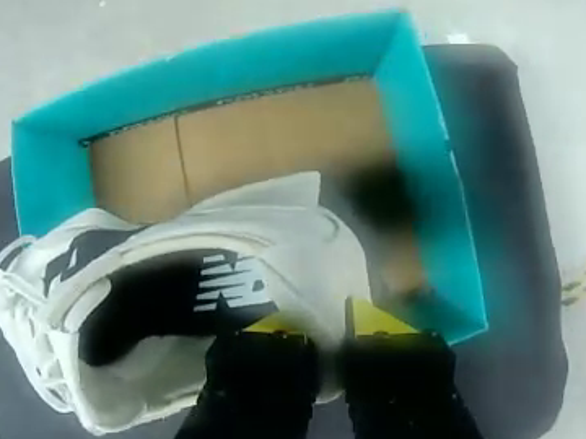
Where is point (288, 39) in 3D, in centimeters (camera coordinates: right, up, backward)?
(-0.7, 14.8, -25.8)

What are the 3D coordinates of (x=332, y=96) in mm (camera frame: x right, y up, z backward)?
(46, 145, -387)

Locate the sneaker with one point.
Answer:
[153,299]

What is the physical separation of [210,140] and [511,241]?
0.41 metres

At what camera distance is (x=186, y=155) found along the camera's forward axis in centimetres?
39.8

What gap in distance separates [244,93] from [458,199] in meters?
0.26

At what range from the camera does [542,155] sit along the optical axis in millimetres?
1107

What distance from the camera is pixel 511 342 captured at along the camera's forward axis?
401 millimetres

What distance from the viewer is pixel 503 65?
37.8 centimetres

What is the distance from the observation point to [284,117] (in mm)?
391

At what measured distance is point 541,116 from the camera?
3.606 feet

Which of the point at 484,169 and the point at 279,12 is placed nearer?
the point at 484,169

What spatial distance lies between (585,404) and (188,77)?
2.21 metres

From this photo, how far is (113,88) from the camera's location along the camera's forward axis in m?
0.27

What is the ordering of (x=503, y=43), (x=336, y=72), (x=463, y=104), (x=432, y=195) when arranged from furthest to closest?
(x=503, y=43) > (x=463, y=104) > (x=336, y=72) > (x=432, y=195)

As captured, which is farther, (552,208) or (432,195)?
(552,208)

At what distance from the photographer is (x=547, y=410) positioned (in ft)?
1.34

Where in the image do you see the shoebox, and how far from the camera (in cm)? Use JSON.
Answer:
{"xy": [420, 153], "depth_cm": 29.9}

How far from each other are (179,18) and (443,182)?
4.288ft
